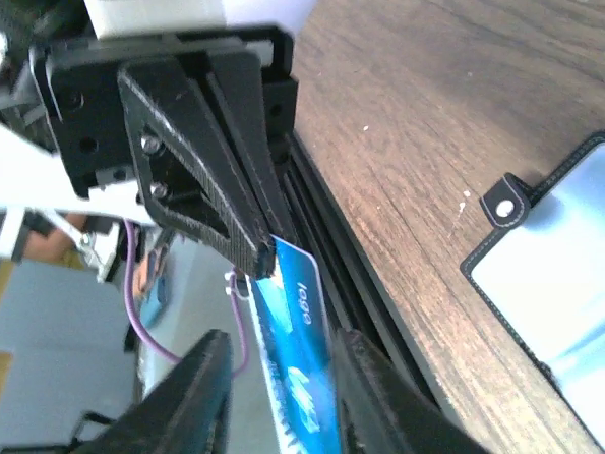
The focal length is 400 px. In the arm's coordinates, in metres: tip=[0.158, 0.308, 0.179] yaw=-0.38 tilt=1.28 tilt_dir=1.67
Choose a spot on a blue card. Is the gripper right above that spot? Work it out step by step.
Blue card: pixel (287, 300)
Spot straight below the gripper: (592, 406)
Error right in the image ~ -0.011 m
Error up in the image ~ 0.018 m
Image right, in the arm's axes = (cos(yaw), sin(yaw)) = (cos(-0.38), sin(-0.38)) = (0.929, -0.371)
Image up, in the arm's axes = (-sin(yaw), cos(yaw)) = (0.371, 0.929)
Move = error right * image right + error up * image up = -0.011 * (0.929, -0.371) + 0.018 * (0.371, 0.929) = (-0.004, 0.021) m
Target = tip + move = (0.158, 0.308) + (-0.004, 0.021) = (0.154, 0.329) m
Distance to move = sqrt((-0.004)**2 + 0.021**2) = 0.021 m
Lined up (within 0.02 m)? 0.021 >= 0.02, so no
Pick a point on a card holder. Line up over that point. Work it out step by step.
Card holder: pixel (534, 271)
Spot straight below the gripper: (592, 406)
Error right in the image ~ -0.002 m
Error up in the image ~ 0.063 m
Image right, in the arm's axes = (cos(yaw), sin(yaw)) = (cos(-0.38), sin(-0.38)) = (0.929, -0.371)
Image up, in the arm's axes = (-sin(yaw), cos(yaw)) = (0.371, 0.929)
Move = error right * image right + error up * image up = -0.002 * (0.929, -0.371) + 0.063 * (0.371, 0.929) = (0.022, 0.059) m
Target = tip + move = (0.158, 0.308) + (0.022, 0.059) = (0.180, 0.367) m
Distance to move = sqrt(0.022**2 + 0.059**2) = 0.063 m
Lined up before the move (within 0.02 m)? 0.063 >= 0.02, so no
